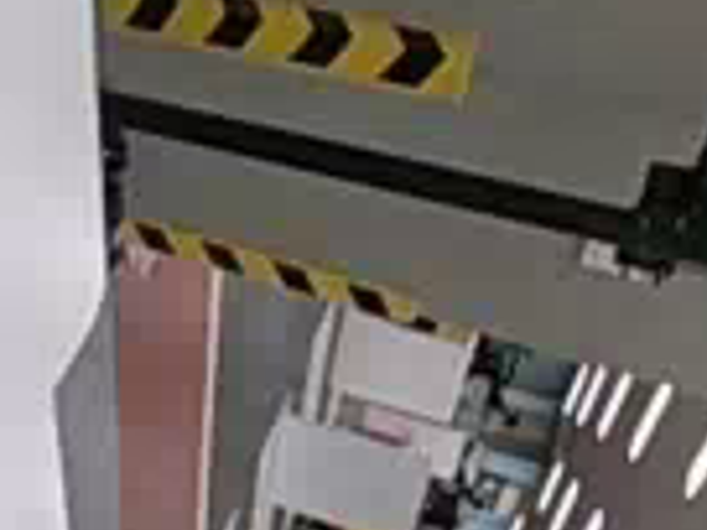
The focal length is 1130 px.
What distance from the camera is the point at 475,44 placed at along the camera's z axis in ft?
7.92

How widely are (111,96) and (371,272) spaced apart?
3.862ft

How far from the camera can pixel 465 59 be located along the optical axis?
2392 millimetres

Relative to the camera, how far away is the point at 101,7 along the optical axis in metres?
2.48

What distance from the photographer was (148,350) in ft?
12.53

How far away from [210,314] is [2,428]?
12.534ft

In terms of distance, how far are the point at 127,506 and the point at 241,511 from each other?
2.41 metres

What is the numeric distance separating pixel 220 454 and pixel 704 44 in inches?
139.08

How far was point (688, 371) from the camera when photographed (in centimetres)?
271.8

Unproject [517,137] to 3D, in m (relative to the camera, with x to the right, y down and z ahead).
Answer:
(0.312, -0.255, 2.512)

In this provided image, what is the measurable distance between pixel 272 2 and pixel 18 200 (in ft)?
6.40

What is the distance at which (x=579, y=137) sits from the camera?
97.82 inches

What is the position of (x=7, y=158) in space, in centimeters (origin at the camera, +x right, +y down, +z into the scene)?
(-16.9, -5.4, 54.2)

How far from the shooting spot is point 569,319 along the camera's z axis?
2712mm

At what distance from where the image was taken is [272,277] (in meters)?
2.85

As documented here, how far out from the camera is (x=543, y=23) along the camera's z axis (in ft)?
8.44

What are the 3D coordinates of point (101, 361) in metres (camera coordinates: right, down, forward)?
(-0.737, 0.278, 3.258)
